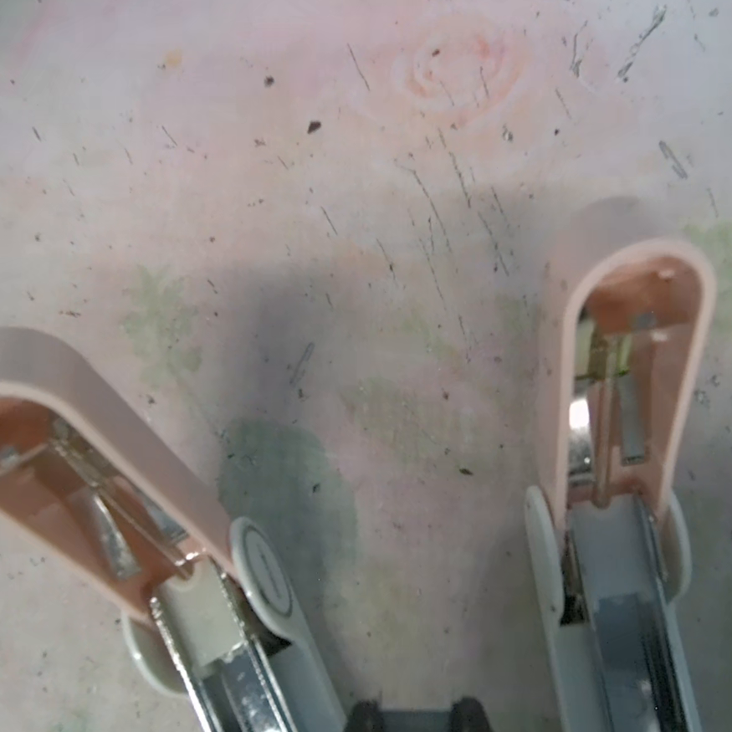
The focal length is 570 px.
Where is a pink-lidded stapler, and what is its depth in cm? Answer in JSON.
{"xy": [627, 284], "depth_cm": 8.0}
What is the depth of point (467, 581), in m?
0.13
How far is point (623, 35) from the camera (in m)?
0.17
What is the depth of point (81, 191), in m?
0.17
